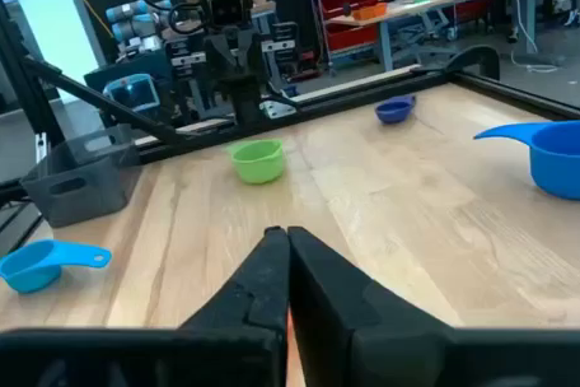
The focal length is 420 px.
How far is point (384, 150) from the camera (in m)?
0.483
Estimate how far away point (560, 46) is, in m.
2.771
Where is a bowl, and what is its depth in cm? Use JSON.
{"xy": [262, 171], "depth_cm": 48.7}
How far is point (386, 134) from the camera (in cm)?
51.9
